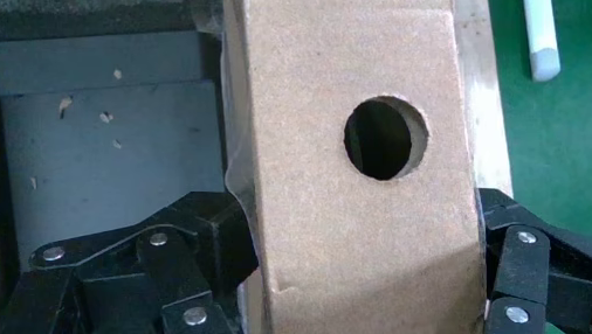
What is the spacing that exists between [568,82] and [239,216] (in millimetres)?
1201

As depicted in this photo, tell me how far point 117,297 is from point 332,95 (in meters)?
0.062

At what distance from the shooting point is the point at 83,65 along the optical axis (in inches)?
15.48

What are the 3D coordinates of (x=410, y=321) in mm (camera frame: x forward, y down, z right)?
(115, 35, 26)

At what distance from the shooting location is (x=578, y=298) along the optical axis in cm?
10.7

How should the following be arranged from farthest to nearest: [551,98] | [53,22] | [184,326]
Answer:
[551,98]
[53,22]
[184,326]

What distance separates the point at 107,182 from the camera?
1.383 feet

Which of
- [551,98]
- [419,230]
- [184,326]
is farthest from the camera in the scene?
[551,98]

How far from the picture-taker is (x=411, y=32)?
4.51 inches

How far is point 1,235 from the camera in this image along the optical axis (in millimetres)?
451

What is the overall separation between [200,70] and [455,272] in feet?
1.074

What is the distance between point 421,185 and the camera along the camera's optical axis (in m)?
0.115

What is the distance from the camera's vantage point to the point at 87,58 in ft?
1.288

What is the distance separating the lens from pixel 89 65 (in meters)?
0.394

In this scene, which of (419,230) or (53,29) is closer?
(419,230)

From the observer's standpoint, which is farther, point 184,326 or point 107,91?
point 107,91

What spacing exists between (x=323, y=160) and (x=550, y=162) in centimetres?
117.8

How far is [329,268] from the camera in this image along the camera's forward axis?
113mm

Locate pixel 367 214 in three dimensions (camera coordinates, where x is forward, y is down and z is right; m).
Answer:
(0.114, 0.011, 0.016)

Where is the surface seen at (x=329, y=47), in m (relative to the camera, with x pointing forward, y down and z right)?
(0.112, -0.027, 0.007)

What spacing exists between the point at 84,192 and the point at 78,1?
15.7 cm

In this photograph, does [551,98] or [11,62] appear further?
[551,98]
